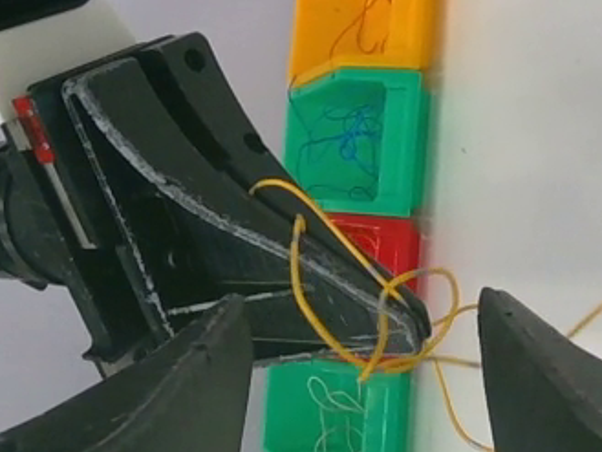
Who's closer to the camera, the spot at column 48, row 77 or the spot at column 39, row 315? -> the spot at column 48, row 77
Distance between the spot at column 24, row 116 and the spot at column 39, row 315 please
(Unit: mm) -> 636 mm
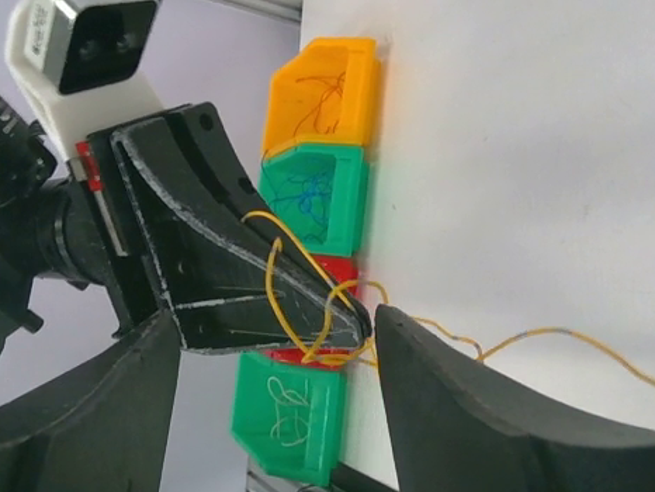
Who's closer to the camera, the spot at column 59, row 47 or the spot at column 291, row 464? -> the spot at column 59, row 47
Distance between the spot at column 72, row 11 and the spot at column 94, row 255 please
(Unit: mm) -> 99 mm
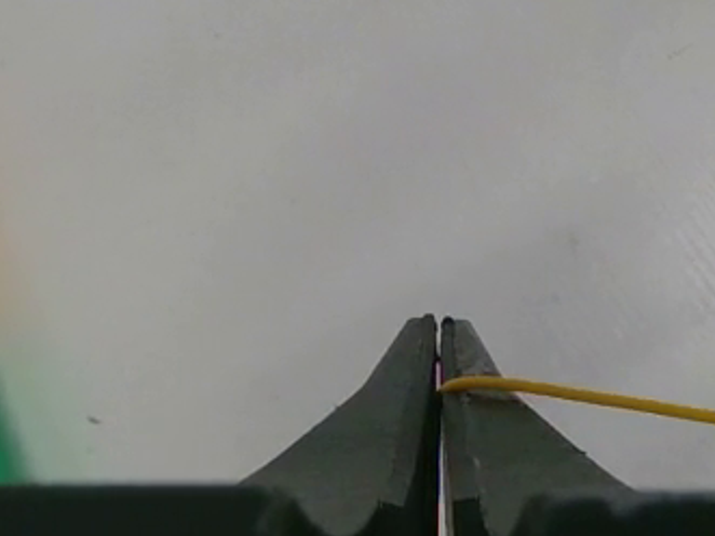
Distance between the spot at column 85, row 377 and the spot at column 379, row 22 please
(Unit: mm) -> 209 mm
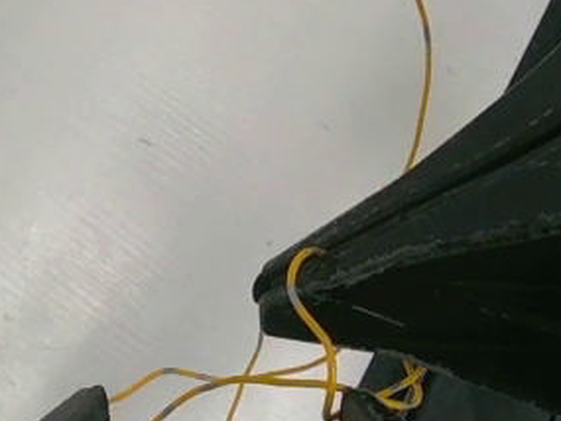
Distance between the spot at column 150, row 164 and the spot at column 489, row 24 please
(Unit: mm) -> 259 mm
